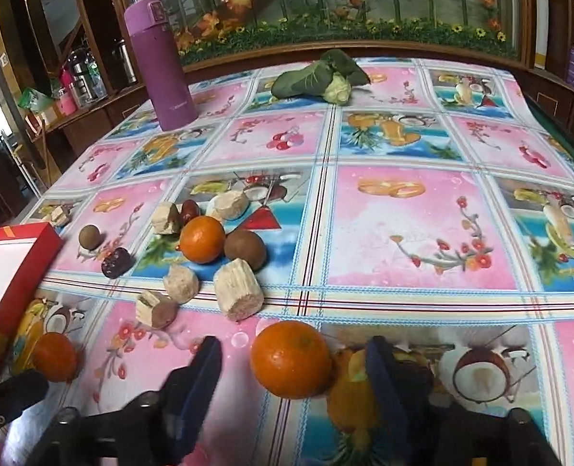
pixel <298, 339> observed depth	0.11 m.
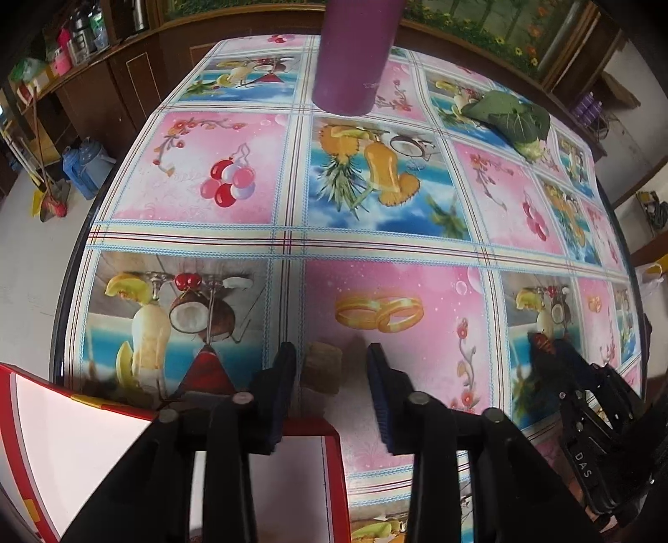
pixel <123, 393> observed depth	0.10 m.
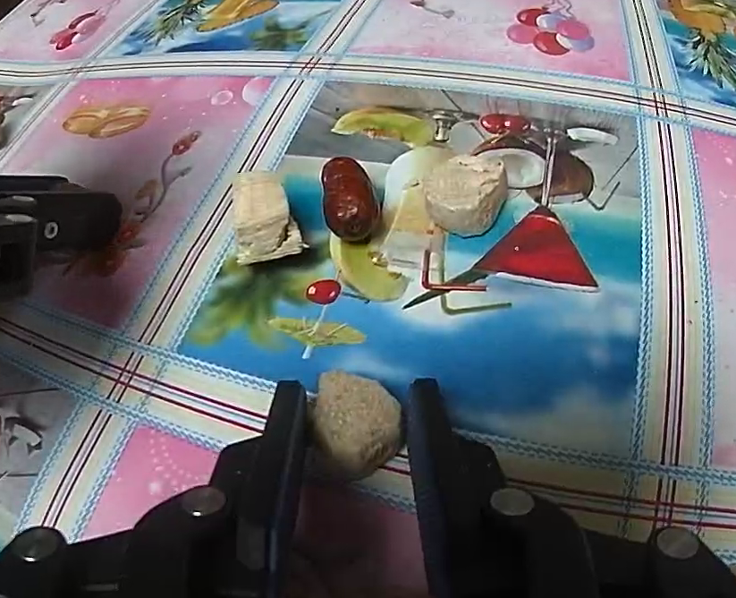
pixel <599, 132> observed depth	0.18 m.
